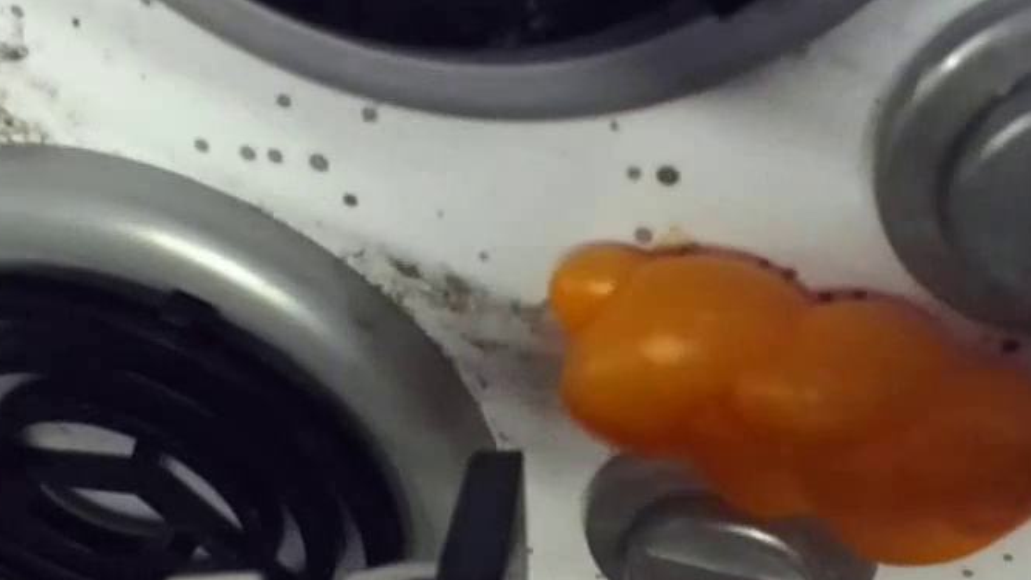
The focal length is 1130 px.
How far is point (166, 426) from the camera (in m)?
0.19
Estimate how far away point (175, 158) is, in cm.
17.4
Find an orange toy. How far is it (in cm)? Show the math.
Pixel: (854, 424)
Edge pixels: (757, 514), (839, 298)
Size in the image = √((839 − 757)² + (514 − 298)²) = 231 px
True size ≈ 3.4 cm
Depth = focal length × true size / size in the image = 1130 × 3.4 / 231 = 16.6 cm
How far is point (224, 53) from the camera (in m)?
0.16
